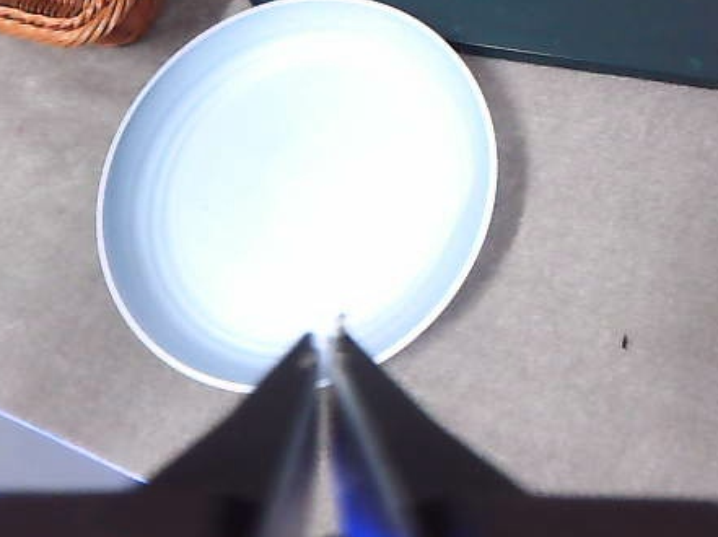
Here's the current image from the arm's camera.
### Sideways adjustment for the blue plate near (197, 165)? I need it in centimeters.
left 6.8cm

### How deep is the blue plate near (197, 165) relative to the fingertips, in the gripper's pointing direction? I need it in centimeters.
around 26.7cm

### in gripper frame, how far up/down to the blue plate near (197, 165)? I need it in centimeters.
down 4.7cm

